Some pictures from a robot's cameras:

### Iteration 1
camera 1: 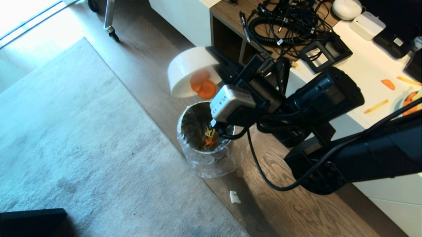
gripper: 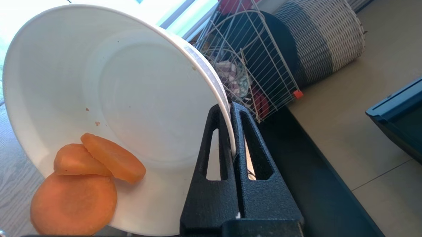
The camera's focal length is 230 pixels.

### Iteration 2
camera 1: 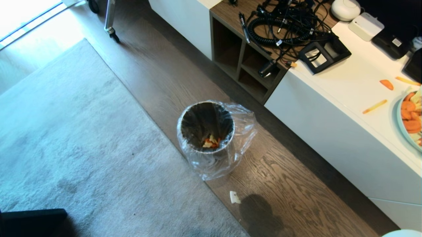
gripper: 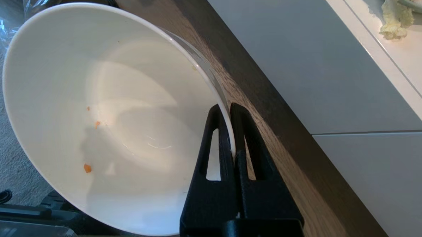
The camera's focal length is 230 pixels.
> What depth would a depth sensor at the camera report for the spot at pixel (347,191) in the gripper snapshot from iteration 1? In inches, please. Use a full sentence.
The distance between the camera and the spot at pixel (347,191) in the gripper snapshot from iteration 1 comes out to 28 inches.
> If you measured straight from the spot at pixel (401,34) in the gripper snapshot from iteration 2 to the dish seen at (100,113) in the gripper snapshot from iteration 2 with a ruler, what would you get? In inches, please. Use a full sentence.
The spot at pixel (401,34) in the gripper snapshot from iteration 2 and the dish seen at (100,113) in the gripper snapshot from iteration 2 are 13 inches apart.

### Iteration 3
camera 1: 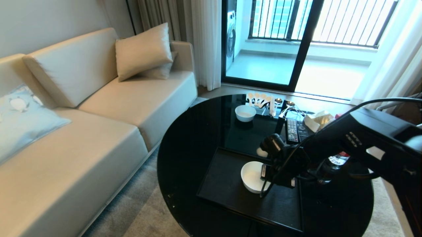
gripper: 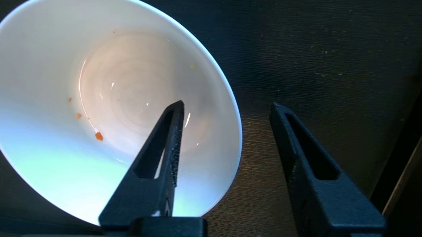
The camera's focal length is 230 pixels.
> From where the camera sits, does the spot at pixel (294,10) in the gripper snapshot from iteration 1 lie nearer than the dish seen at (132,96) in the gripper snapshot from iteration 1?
no
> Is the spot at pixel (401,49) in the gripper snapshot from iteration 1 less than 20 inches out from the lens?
no
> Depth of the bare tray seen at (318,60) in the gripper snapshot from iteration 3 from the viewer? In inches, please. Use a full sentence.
The picture puts the bare tray seen at (318,60) in the gripper snapshot from iteration 3 at a depth of 5 inches.
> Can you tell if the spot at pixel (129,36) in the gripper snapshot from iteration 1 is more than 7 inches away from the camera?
no
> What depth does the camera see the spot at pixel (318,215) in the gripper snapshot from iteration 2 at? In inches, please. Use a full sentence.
Looking through the camera, the spot at pixel (318,215) in the gripper snapshot from iteration 2 is about 26 inches away.
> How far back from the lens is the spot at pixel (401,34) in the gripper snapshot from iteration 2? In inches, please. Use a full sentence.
The distance between the camera and the spot at pixel (401,34) in the gripper snapshot from iteration 2 comes out to 10 inches.
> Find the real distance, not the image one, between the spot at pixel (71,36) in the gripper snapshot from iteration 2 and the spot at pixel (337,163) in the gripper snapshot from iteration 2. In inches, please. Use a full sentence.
Going straight from the spot at pixel (71,36) in the gripper snapshot from iteration 2 to the spot at pixel (337,163) in the gripper snapshot from iteration 2 covers 23 inches.
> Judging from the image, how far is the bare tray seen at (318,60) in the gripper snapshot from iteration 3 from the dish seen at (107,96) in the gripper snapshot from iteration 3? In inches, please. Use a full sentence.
Measured point to point, the bare tray seen at (318,60) in the gripper snapshot from iteration 3 and the dish seen at (107,96) in the gripper snapshot from iteration 3 are 5 inches apart.
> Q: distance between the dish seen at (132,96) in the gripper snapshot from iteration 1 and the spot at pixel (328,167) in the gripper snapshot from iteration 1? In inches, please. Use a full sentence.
The straight-line distance between the dish seen at (132,96) in the gripper snapshot from iteration 1 and the spot at pixel (328,167) in the gripper snapshot from iteration 1 is 32 inches.
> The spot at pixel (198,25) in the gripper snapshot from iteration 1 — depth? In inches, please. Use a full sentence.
Measured from the camera, the spot at pixel (198,25) in the gripper snapshot from iteration 1 is 47 inches away.
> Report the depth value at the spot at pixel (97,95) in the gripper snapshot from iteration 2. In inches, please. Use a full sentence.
The estimated depth of the spot at pixel (97,95) in the gripper snapshot from iteration 2 from the camera is 6 inches.
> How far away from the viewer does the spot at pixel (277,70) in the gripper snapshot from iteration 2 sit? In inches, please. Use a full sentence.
Seen from the camera, the spot at pixel (277,70) in the gripper snapshot from iteration 2 lies at a depth of 20 inches.
